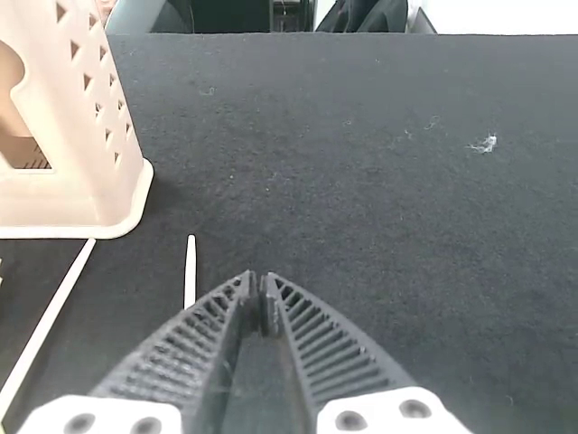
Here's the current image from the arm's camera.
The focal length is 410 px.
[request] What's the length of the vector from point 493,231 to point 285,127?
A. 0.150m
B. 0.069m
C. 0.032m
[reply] A
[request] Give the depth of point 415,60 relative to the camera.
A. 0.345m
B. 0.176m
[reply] A
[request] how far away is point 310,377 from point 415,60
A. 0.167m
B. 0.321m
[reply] B
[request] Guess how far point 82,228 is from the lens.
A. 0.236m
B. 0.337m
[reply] A
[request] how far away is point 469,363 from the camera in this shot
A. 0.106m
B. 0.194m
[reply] B
